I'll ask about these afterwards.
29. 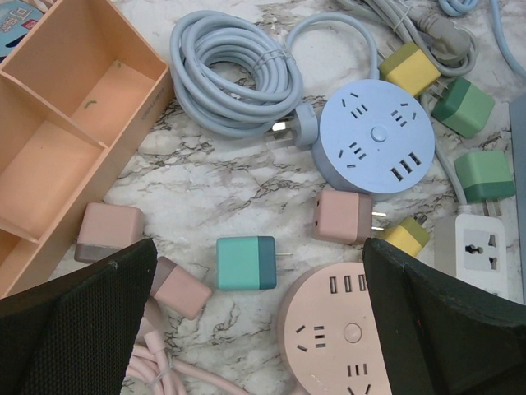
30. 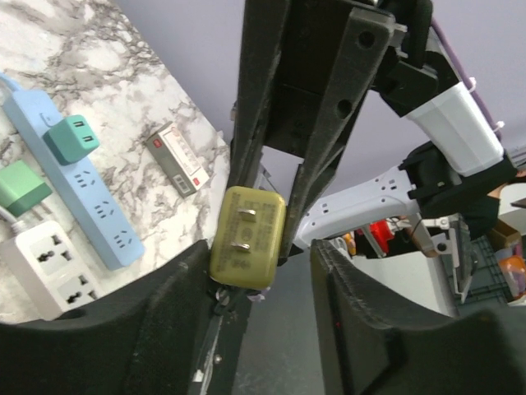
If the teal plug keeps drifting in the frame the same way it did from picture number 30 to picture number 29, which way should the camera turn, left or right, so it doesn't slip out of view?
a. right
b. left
a.

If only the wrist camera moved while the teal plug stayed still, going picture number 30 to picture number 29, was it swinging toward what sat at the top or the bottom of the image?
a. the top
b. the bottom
a.

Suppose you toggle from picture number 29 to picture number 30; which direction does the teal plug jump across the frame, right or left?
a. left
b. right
a.

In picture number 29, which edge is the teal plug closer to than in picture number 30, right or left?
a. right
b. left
a.

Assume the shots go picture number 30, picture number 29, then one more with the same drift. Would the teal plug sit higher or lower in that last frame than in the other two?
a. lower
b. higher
a.

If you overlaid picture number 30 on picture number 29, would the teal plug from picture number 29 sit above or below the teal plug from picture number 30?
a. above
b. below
b.

